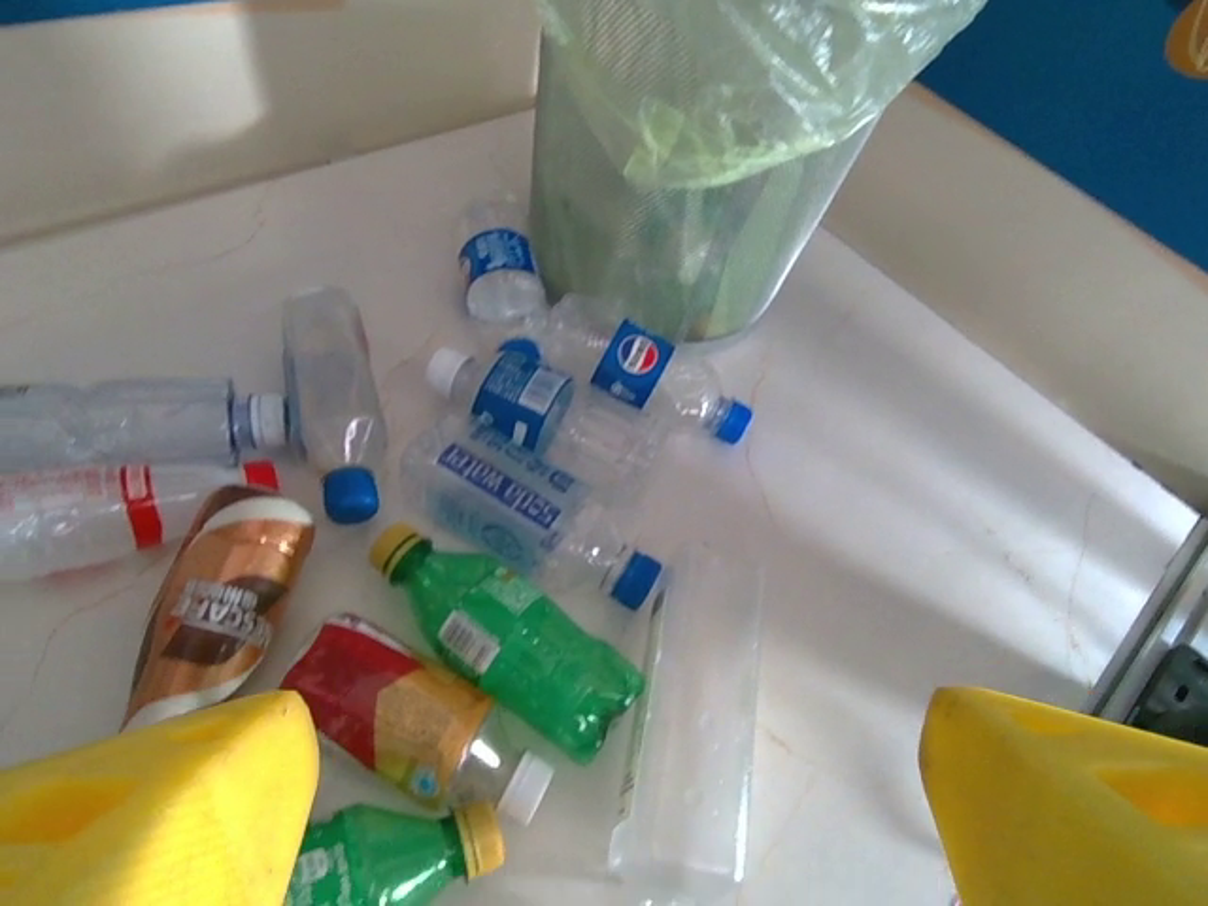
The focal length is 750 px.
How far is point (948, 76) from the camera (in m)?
0.670
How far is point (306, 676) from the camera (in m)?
0.337
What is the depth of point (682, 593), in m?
0.412
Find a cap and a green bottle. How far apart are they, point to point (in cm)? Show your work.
Cap: at (521, 797), depth ~ 34.2 cm
Green bottle: at (487, 621), depth ~ 36.7 cm
Difference across the image ~ 7.8 cm
Depth difference = 36.7 - 34.2 = 2.5 cm
Total distance = sqrt(difference across the image**2 + depth difference**2) = sqrt(7.8**2 + 2.5**2) = 8.2 cm
